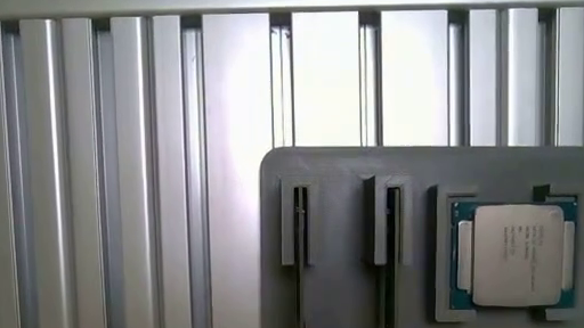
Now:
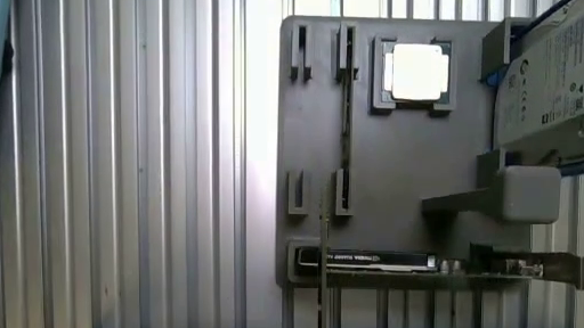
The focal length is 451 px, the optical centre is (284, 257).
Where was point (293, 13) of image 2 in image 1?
[287, 138]
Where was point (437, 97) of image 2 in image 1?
[554, 301]
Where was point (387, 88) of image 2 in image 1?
[461, 285]
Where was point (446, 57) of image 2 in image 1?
[570, 225]
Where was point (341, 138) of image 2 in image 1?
out of view
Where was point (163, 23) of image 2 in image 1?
[58, 161]
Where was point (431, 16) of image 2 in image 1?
[533, 137]
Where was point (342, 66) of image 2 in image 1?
[379, 261]
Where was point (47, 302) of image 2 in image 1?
out of view
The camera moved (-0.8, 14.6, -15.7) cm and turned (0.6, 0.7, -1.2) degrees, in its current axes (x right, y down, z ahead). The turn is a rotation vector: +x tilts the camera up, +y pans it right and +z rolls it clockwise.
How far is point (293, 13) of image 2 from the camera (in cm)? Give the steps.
Match in image 1: (287, 138)
Lens distortion: small
Without the rotation = (287, 138) rotated by (-0.6, -0.7, 1.2) degrees = (284, 143)
Shift in y = 143 - 13 = 130 px
Pixels from centre = 143 - 257 = -114 px
Depth = (focal length × move down - pixels from centre × move ahead) / shift = (451 × 14.6 - (-114) × (-15.7)) / 130 = (6584.6 - 1789.8) / 130 = 4794.8 / 130 = 36.9 cm
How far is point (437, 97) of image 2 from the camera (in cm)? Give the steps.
Match in image 1: (554, 301)
Lens distortion: small
Without the rotation = (554, 301) rotated by (-0.6, -0.7, 1.2) degrees = (546, 311)
Shift in y = 311 - 97 = 214 px
Pixels from centre = 311 - 257 = 54 px
Depth = (focal length × move down - pixels from centre × move ahead) / shift = (451 × 14.6 - 54 × (-15.7)) / 214 = (6584.6 - (-847.8)) / 214 = 7432.4 / 214 = 34.7 cm
